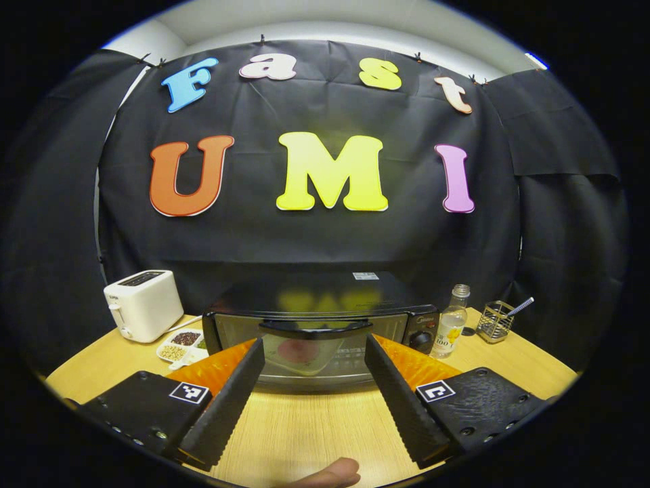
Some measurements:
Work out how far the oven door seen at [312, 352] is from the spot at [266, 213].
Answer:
roughly 44.7 centimetres
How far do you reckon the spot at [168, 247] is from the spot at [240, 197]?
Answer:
roughly 29.7 centimetres
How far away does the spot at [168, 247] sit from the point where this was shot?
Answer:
roughly 54.9 centimetres
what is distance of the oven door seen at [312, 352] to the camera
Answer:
roughly 26.0 centimetres
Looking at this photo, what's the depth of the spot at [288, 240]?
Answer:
roughly 60.1 centimetres
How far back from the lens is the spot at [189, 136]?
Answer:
roughly 53.2 centimetres
